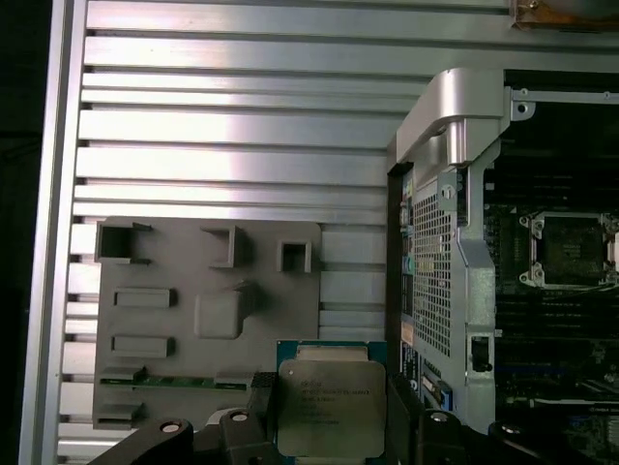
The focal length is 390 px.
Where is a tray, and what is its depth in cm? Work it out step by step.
Location: (174, 264)
Endpoints: (97, 322), (318, 327)
Size in pixels = √((318 − 97)² + (327 − 322)²) = 221 px
Real size ≈ 22.0 cm
Distance = focal length × real size / size in pixels = 390 × 22.0 / 221 = 38.8 cm
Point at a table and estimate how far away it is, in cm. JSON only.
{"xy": [232, 126], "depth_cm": 39.8}
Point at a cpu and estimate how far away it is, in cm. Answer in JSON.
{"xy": [330, 406], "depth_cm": 15.0}
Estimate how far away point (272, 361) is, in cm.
37.7
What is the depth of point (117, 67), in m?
0.404
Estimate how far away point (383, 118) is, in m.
0.399
